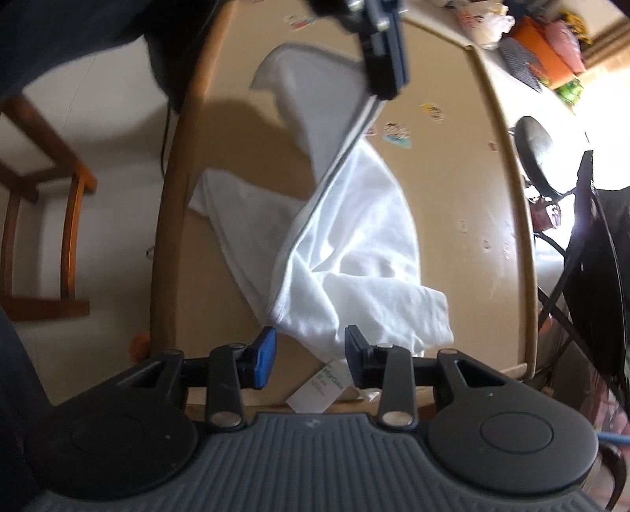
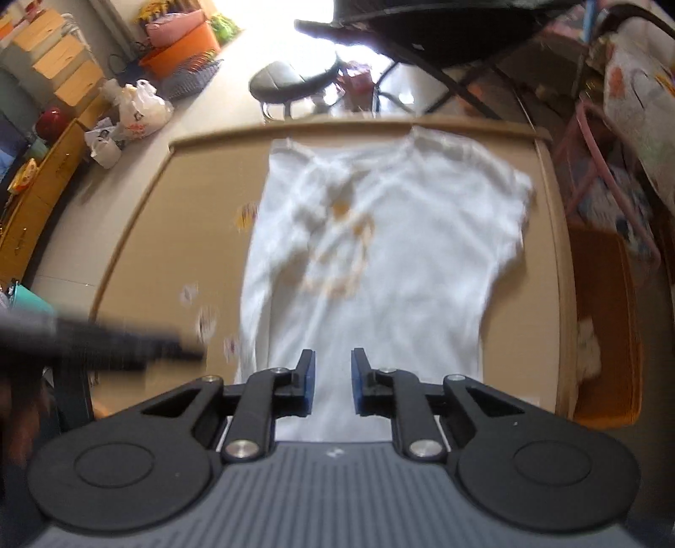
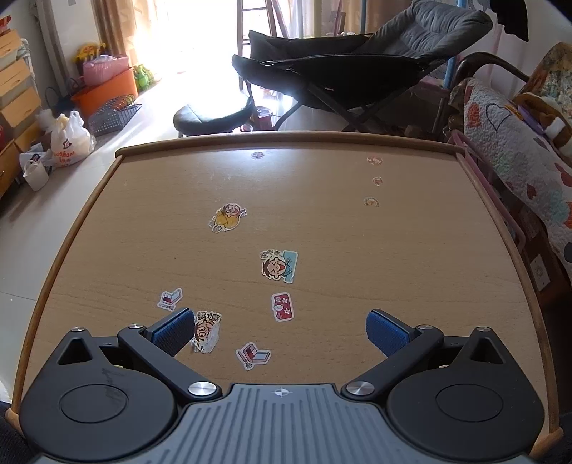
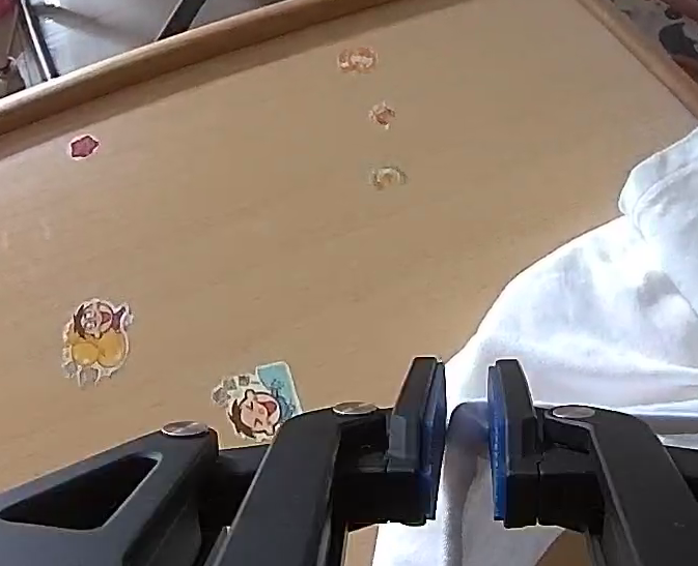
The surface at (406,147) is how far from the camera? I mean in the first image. Estimated at 25.1 centimetres.
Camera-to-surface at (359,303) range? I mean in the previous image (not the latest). Roughly 17.7 centimetres from the viewpoint.
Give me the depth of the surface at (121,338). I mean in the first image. I'd say 54.3 centimetres.
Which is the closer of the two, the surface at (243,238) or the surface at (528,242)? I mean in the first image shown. That would be the surface at (243,238).
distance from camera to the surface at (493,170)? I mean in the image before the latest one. It's about 69.4 centimetres away.
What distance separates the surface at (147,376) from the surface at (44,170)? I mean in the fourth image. approx 11.6 centimetres
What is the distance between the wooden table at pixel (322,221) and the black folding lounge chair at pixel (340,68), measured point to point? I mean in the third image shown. That's roughly 56.1 centimetres.
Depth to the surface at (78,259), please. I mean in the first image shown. Close to 52.9 centimetres.
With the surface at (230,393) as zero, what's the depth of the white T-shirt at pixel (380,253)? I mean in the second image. Looks like 15.8 centimetres.
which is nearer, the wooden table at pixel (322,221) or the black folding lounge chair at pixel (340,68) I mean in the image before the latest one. That's the wooden table.
